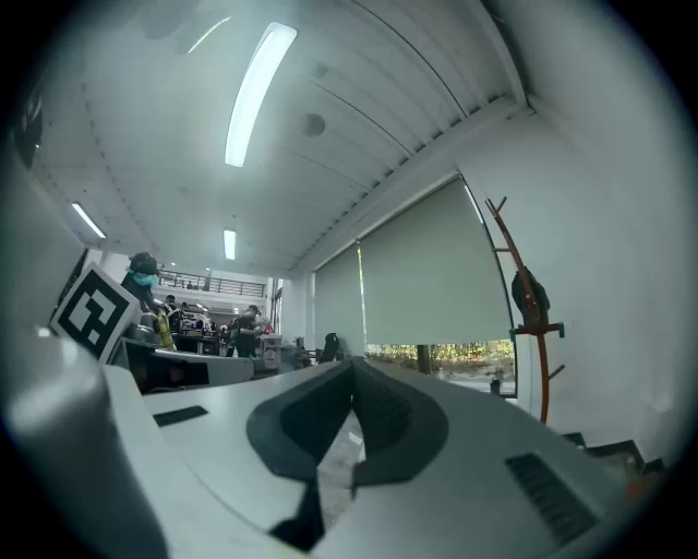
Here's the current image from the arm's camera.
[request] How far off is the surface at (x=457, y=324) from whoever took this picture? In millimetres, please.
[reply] Roughly 1290 mm from the viewpoint.
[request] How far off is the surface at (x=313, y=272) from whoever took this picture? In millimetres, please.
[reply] Roughly 3727 mm from the viewpoint.
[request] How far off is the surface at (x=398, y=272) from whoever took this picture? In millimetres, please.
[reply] Roughly 1890 mm from the viewpoint.
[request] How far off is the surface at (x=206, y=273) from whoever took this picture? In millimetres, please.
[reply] Roughly 3785 mm from the viewpoint.
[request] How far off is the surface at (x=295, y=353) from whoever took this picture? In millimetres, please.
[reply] Roughly 2905 mm from the viewpoint.
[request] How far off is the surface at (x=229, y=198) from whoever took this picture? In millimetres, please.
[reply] Roughly 1754 mm from the viewpoint.
